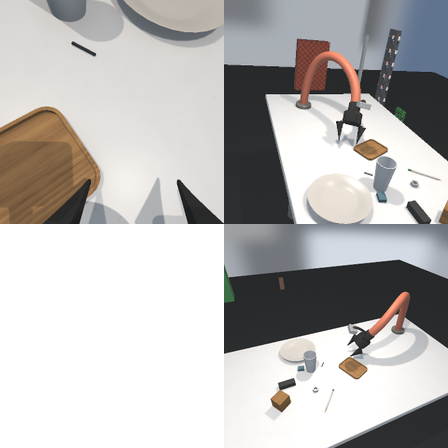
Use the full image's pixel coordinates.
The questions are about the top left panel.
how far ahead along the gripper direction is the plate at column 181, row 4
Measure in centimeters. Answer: 20.2 centimeters.
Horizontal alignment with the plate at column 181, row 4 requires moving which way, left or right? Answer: Right.
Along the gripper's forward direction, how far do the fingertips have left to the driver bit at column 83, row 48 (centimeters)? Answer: 11.0 centimeters.
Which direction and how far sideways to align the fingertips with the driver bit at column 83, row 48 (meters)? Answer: Left by 0.066 meters.
